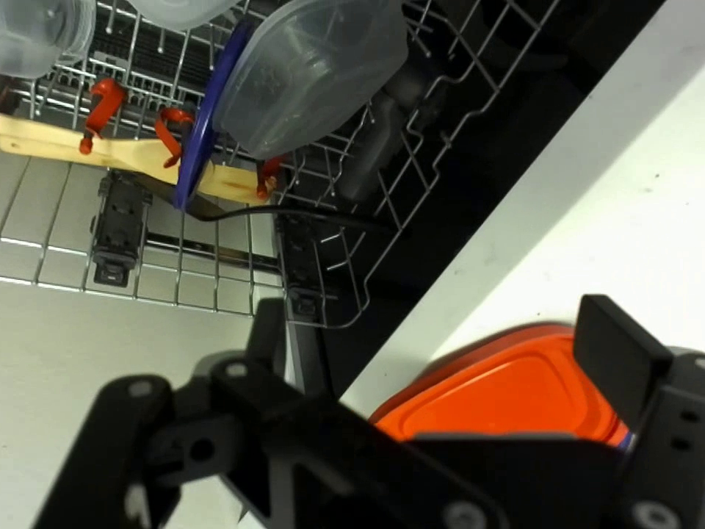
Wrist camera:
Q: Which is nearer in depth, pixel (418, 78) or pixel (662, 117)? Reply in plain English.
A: Pixel (662, 117) is closer.
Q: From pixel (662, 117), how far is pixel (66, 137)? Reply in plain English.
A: It's about 53.2 cm.
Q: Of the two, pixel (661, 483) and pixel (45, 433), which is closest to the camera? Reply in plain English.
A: Pixel (661, 483) is closer to the camera.
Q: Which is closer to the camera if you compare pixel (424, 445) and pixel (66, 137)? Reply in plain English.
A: Pixel (424, 445).
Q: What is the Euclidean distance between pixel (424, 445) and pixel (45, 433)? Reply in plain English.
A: Roughly 55.9 cm in a straight line.
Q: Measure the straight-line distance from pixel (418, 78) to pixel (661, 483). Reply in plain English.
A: 50.4 cm or so.
